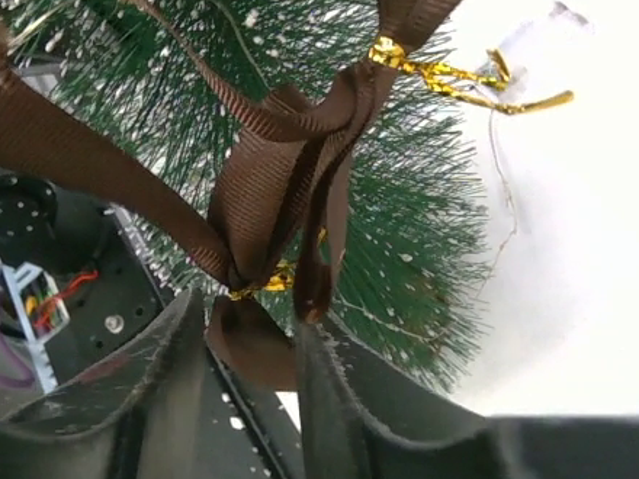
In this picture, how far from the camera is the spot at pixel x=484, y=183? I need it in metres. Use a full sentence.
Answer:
Along the camera's viewing axis, the spot at pixel x=484, y=183 is 0.366 m out.
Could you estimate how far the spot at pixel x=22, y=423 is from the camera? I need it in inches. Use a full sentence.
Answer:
Seen from the camera, the spot at pixel x=22, y=423 lies at a depth of 2.6 in.
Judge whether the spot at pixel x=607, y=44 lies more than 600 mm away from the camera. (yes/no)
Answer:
No
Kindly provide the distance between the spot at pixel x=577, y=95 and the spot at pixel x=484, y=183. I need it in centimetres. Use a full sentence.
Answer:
The segment joining the spot at pixel x=577, y=95 and the spot at pixel x=484, y=183 has a length of 7.9 cm.
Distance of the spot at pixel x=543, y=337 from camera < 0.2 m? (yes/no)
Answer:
No
